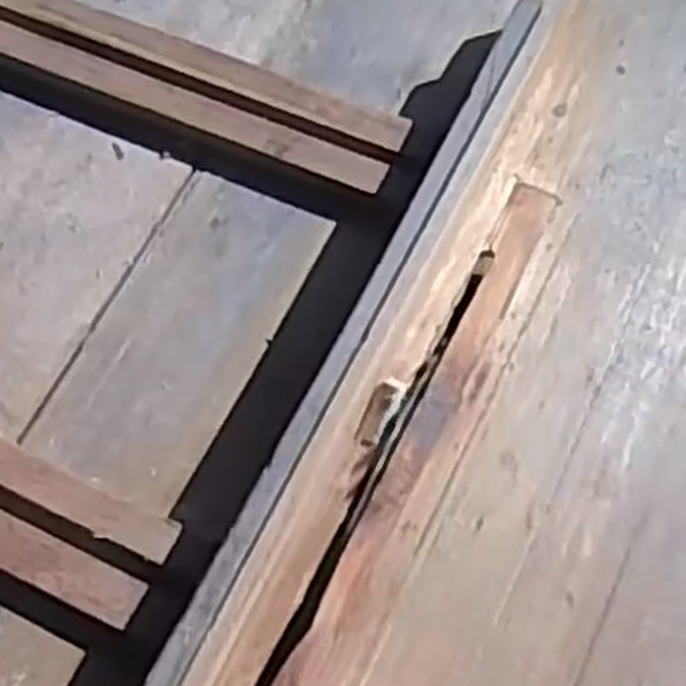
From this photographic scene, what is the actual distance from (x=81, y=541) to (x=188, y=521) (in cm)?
5.2

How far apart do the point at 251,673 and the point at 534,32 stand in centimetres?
38.1

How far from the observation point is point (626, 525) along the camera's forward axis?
0.511m

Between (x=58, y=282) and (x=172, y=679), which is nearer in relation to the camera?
(x=172, y=679)

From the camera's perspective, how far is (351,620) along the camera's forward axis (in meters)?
0.486

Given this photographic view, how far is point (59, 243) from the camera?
0.588 meters

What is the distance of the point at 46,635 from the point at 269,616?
106mm

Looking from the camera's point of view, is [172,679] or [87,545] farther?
[87,545]

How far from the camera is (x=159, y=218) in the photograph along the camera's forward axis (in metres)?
0.596

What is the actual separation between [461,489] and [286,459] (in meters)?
0.101

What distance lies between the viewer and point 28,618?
48.0 cm

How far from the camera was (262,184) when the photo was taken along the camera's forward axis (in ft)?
1.981

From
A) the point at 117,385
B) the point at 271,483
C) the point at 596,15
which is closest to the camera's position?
the point at 271,483

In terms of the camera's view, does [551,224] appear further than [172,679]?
Yes

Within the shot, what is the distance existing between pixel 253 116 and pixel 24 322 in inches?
7.11

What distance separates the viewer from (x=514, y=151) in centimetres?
62.3

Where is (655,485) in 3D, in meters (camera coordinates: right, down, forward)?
(0.155, 0.071, 0.521)

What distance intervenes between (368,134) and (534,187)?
102mm

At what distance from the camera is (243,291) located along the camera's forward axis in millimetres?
571

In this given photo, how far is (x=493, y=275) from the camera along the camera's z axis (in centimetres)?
57.9

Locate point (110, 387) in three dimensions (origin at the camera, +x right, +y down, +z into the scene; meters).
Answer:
(-0.124, 0.024, 0.544)

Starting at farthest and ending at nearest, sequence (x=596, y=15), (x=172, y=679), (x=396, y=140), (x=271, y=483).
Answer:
(x=596, y=15) → (x=396, y=140) → (x=271, y=483) → (x=172, y=679)

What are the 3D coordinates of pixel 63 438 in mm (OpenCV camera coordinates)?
(-145, 50, 526)
